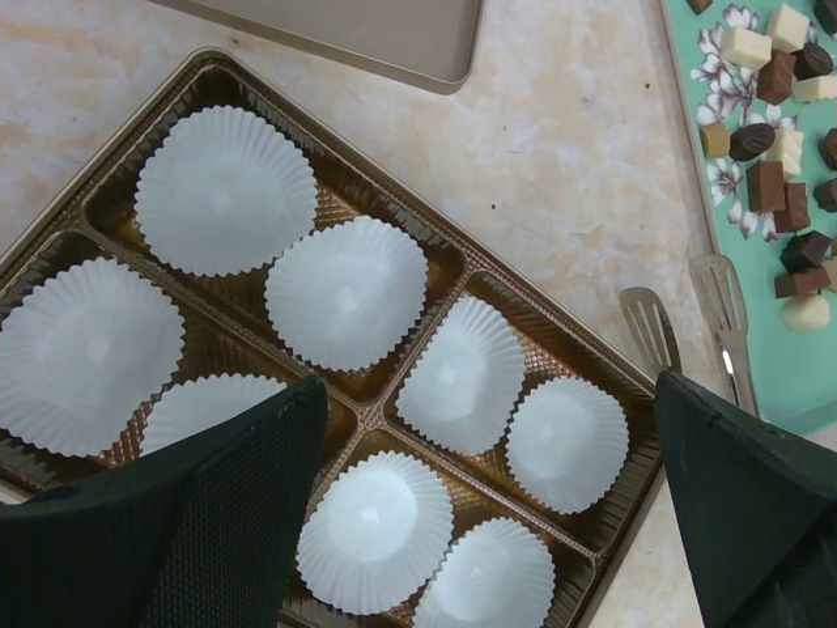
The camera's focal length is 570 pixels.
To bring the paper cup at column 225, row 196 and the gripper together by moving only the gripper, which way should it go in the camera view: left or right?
left

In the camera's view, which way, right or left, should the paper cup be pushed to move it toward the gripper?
right

